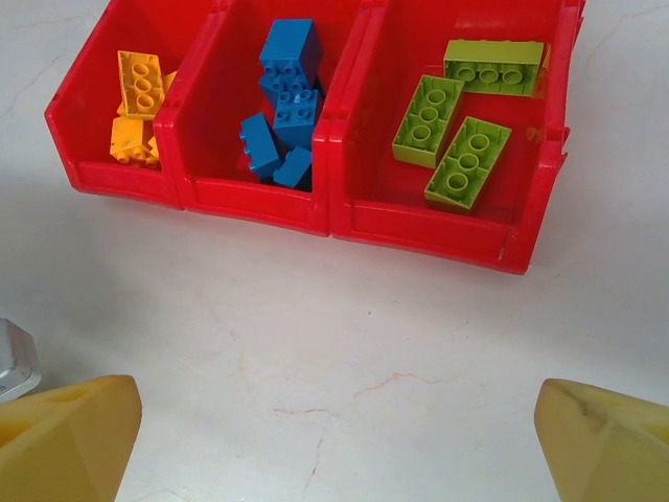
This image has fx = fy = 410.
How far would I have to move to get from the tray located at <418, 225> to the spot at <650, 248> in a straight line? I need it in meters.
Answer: 0.140 meters
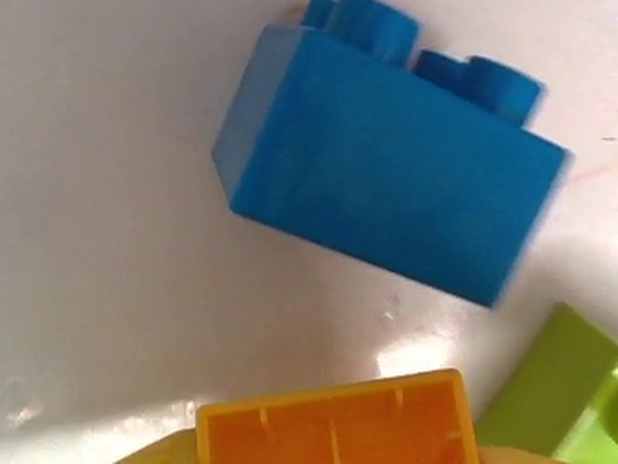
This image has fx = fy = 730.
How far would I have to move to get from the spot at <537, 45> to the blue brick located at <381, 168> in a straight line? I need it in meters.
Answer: 0.047 meters
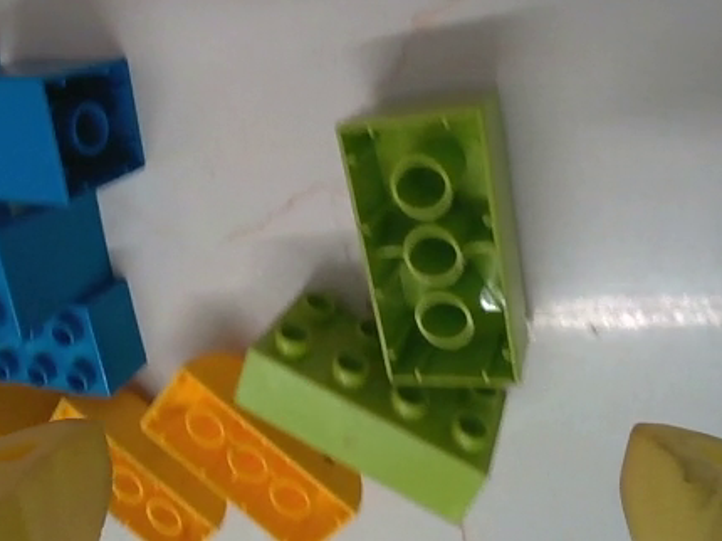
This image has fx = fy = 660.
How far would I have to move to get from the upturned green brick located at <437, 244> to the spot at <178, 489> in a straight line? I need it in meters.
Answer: 0.122 meters
